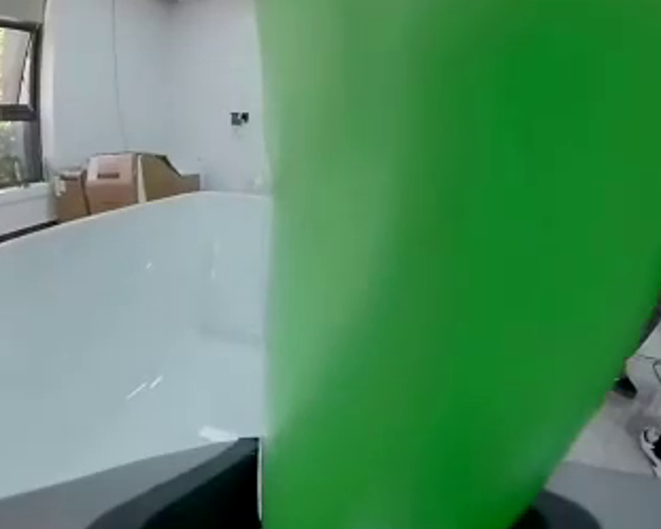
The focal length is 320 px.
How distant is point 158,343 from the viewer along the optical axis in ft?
2.76

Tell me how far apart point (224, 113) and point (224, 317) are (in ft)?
9.73

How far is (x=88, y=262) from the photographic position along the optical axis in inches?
24.31

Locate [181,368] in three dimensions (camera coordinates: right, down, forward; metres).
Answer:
(-0.437, 0.301, 0.859)

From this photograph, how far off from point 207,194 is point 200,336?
1.558 feet

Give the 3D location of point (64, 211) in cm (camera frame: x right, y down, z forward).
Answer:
(-224.1, -48.3, 226.1)

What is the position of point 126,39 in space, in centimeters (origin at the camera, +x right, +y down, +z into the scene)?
(-206.4, -233.1, 260.5)

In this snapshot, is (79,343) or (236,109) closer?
(79,343)

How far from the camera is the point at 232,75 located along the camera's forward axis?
308.9cm

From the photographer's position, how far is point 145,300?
0.80 metres

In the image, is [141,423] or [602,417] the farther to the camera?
[602,417]

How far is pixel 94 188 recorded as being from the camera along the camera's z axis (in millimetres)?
2081

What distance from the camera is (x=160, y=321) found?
33.89 inches

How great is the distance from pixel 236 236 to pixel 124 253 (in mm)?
354

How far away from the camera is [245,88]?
310.8 centimetres

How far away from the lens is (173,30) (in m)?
3.05

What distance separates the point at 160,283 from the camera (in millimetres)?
857

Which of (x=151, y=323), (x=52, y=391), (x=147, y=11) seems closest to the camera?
(x=52, y=391)

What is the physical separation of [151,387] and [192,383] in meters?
0.11

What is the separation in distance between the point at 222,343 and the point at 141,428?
1.257 ft

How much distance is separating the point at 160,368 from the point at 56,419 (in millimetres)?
315

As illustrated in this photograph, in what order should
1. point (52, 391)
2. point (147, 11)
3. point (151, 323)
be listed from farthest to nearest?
point (147, 11) → point (151, 323) → point (52, 391)

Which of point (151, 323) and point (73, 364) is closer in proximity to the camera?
point (73, 364)
